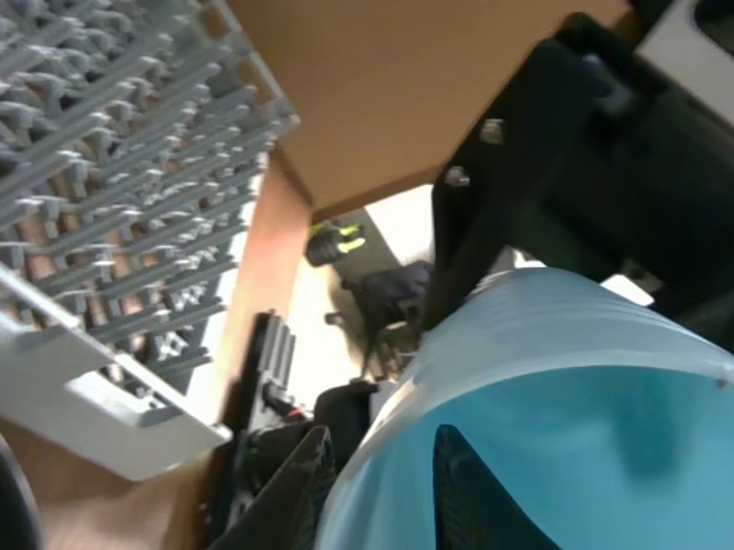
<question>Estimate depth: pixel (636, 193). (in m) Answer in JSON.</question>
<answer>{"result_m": 0.146}</answer>
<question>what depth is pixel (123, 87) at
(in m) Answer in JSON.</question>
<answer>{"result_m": 0.405}</answer>
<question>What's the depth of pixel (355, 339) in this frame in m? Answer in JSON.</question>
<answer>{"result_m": 3.005}</answer>
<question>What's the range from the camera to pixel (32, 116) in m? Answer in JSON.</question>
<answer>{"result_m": 0.397}</answer>
